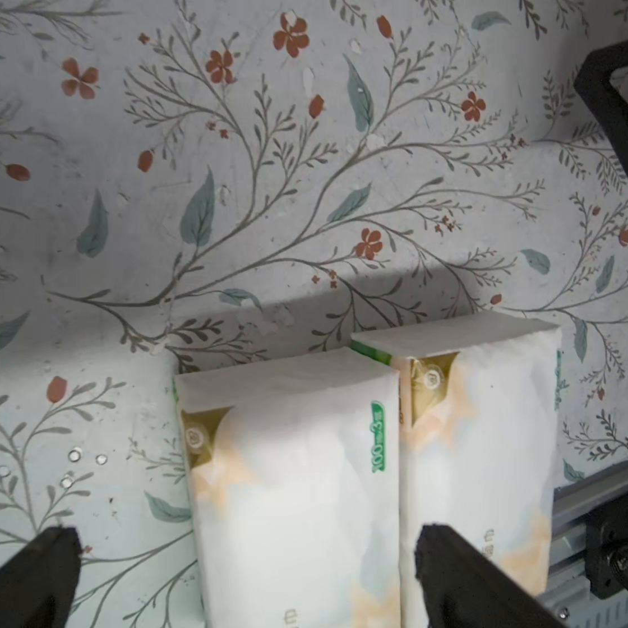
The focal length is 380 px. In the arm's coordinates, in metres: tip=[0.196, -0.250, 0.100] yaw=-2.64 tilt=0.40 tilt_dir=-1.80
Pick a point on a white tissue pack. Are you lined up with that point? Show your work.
White tissue pack: pixel (289, 426)
Where the gripper would land: (227, 465)
Gap right in the picture ~ 0.023 m
Gap up in the picture ~ 0.011 m
Picture right, in the arm's axes = (cos(yaw), sin(yaw)) = (cos(-2.64), sin(-2.64)) = (-0.877, -0.481)
Picture up, in the arm's axes = (-sin(yaw), cos(yaw)) = (0.481, -0.877)
Move = gap right * picture right + gap up * picture up = 0.023 * (-0.877, -0.481) + 0.011 * (0.481, -0.877) = (-0.015, -0.021) m
New position = tip + move = (0.196, -0.250) + (-0.015, -0.021) = (0.181, -0.271) m
Length of the move = sqrt((-0.015)**2 + (-0.021)**2) = 0.026 m
Lined up (within 0.02 m)? 0.026 >= 0.02, so no
